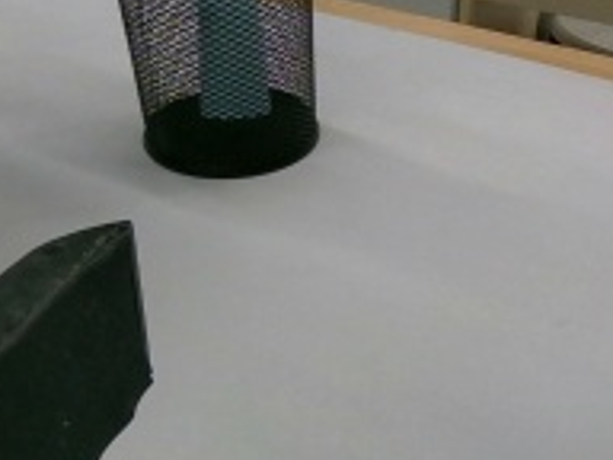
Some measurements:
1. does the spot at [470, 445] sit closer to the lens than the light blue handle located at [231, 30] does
yes
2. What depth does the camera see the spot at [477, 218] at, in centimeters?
about 28.0 centimeters
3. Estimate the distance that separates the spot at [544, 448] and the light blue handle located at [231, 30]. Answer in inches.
about 7.5 inches
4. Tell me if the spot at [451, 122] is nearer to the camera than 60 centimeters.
yes
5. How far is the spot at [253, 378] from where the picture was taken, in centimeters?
about 21.6 centimeters
